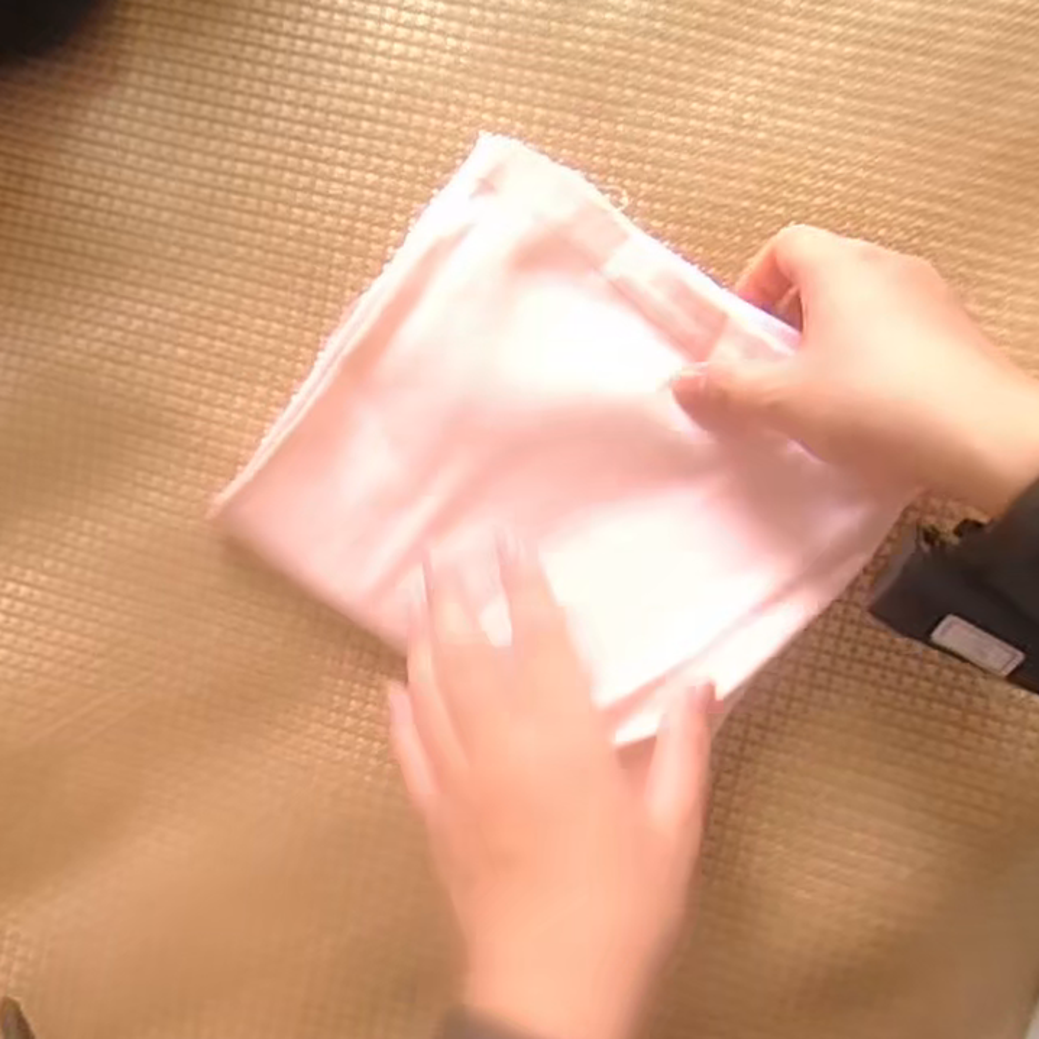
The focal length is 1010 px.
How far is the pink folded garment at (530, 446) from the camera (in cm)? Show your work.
Opposite edges: (349, 311), (801, 631)
True span ≈ 20.1 cm
Span in pixels = √((801 − 349)² + (631 − 311)²) = 554 px
Distance from the camera = focal length × true span ÷ span in pixels = 1010 × 20.1 ÷ 554 = 36.6 cm
